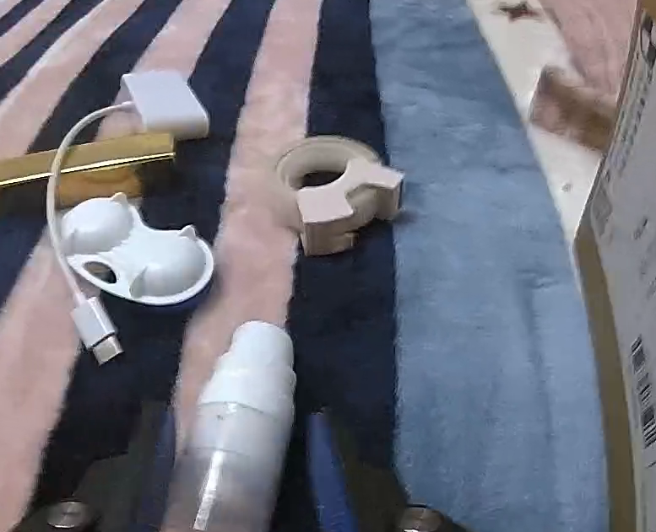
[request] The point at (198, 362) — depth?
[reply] Roughly 5.7 inches from the viewpoint.
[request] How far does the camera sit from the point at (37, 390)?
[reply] 5.3 inches from the camera.
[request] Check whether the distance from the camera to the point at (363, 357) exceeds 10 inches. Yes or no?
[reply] no
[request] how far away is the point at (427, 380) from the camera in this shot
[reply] That's 5.7 inches.
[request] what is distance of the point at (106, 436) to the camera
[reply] The point at (106, 436) sits about 5.0 inches away.
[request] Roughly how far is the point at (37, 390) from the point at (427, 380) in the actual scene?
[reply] My estimate is 4.5 inches.
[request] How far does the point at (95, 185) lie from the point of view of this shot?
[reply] Approximately 7.2 inches.
